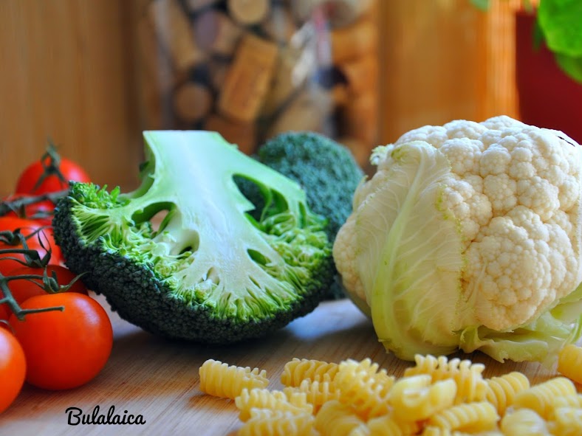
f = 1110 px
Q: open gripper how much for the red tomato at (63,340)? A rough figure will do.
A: About 4 centimeters
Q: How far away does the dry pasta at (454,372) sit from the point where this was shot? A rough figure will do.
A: About 38 centimeters
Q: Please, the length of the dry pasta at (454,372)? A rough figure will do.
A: About 3 centimeters
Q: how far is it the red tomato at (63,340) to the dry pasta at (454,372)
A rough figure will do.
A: About 15 centimeters
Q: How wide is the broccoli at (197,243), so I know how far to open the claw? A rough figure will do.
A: About 12 centimeters
